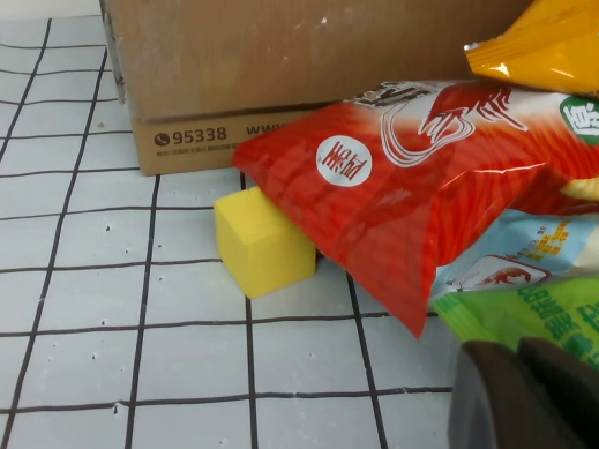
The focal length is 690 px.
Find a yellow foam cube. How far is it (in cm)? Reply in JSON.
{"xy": [267, 254], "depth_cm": 29.3}
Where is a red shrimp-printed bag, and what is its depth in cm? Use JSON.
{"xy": [395, 176], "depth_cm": 24.6}
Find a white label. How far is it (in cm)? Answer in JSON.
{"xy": [344, 158], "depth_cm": 27.2}
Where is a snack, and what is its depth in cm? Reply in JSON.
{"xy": [554, 46], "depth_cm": 24.9}
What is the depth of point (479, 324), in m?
0.24
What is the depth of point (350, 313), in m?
0.30
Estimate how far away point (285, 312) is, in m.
0.30
